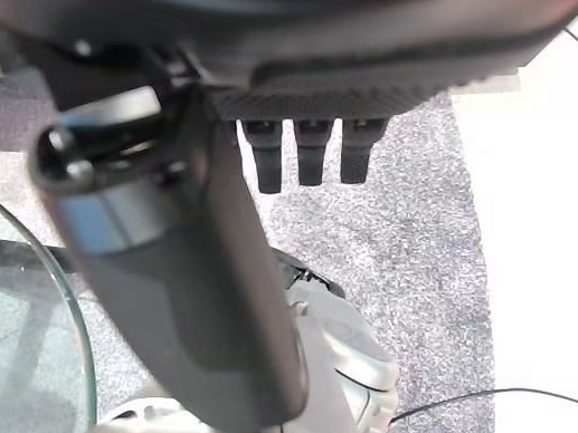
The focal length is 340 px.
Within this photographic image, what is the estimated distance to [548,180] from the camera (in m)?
0.608

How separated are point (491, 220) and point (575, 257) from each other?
0.472ft

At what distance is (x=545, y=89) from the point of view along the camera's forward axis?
642mm

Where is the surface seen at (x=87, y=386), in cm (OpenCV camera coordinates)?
(-15.2, 12.8, 25.1)

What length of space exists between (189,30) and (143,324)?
1.97 inches

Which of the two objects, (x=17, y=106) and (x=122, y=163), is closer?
(x=122, y=163)

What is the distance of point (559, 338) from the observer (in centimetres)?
55.4

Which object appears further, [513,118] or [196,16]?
[513,118]

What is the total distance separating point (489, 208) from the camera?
0.602 m

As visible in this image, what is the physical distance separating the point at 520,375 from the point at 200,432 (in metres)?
0.628

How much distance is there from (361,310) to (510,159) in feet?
1.259

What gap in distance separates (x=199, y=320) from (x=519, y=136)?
0.731m

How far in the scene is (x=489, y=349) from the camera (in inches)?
21.89

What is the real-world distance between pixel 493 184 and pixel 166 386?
671 millimetres

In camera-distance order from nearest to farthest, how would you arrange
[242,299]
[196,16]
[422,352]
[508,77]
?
[196,16] < [242,299] < [422,352] < [508,77]

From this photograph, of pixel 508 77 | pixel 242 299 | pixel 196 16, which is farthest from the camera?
pixel 508 77

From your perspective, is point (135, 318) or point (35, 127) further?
point (35, 127)

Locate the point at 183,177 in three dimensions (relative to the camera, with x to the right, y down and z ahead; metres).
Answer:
(-0.017, -0.006, 0.053)

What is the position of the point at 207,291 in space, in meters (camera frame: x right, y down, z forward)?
(-0.015, 0.014, 0.061)

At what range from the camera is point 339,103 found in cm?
7.1

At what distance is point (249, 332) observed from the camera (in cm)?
6.9

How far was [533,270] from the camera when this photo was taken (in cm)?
57.8

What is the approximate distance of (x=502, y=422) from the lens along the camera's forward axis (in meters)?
0.534
